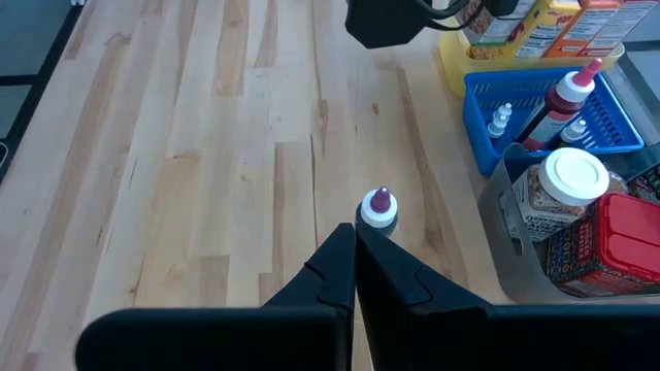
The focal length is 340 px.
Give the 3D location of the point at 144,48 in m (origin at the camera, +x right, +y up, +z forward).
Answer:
(-0.270, 0.200, 0.492)

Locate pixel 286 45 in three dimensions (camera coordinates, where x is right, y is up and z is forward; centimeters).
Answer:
(-6.0, 20.2, 48.8)

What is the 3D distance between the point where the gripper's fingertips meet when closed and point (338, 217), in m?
0.249

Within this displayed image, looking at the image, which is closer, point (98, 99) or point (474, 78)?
point (474, 78)

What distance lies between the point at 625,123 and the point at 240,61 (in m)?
0.463

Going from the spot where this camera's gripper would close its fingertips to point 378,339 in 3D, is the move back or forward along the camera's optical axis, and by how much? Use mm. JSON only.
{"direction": "back", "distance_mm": 33}

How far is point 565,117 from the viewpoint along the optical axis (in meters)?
0.334

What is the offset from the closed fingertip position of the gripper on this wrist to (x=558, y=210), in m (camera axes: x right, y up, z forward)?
(0.173, -0.003, 0.154)

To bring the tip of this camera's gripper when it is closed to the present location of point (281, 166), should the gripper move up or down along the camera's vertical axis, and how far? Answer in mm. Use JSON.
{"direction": "up", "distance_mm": 39}

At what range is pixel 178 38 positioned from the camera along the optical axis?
500mm

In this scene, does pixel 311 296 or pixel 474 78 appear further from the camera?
pixel 474 78

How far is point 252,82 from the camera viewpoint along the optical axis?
454mm

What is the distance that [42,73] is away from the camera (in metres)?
0.469

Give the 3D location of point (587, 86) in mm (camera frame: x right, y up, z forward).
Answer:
(241, 91, 307)

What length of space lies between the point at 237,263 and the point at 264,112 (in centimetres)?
19.4

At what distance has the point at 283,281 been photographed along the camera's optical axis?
1.071 ft

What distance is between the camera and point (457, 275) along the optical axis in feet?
1.067

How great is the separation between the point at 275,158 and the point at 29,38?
0.526 m

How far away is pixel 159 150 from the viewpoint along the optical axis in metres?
0.403

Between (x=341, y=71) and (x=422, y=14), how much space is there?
9.06 inches

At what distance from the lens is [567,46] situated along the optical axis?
1.187ft

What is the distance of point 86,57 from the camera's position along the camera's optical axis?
0.485 metres

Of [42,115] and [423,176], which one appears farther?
[42,115]

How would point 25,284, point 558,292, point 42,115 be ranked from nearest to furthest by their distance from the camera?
point 558,292 < point 25,284 < point 42,115

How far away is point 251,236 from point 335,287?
298 millimetres

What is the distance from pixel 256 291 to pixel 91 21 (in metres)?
0.515

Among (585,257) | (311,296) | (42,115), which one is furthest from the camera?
(42,115)
